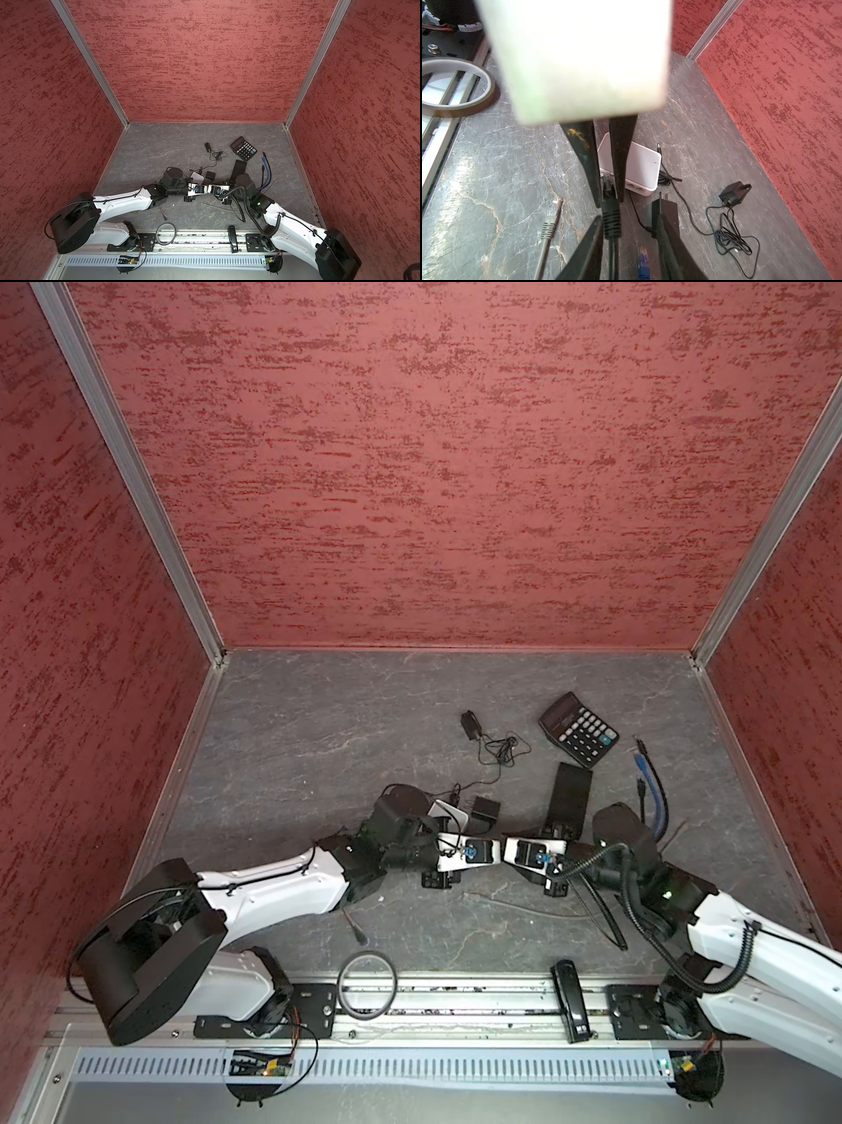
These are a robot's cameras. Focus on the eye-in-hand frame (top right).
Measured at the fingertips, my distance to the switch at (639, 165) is six inches.
